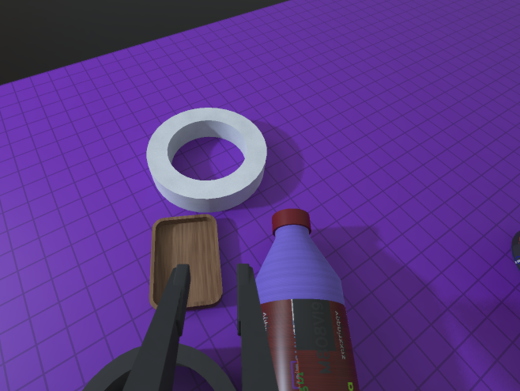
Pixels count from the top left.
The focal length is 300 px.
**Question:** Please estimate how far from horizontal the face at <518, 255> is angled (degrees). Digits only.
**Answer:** 90

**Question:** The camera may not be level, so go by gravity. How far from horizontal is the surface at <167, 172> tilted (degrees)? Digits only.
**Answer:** 0

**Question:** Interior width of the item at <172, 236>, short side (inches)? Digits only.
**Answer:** 1.9

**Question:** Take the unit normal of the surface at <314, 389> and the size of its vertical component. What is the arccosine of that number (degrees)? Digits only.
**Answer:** 3

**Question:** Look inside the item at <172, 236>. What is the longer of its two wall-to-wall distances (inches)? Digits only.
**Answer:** 2.8

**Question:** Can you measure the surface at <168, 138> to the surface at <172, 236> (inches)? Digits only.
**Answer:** 3.8

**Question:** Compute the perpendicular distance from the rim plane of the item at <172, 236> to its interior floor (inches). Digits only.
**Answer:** 0.3

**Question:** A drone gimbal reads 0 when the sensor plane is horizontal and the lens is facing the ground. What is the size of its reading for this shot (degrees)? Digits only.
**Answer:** 33

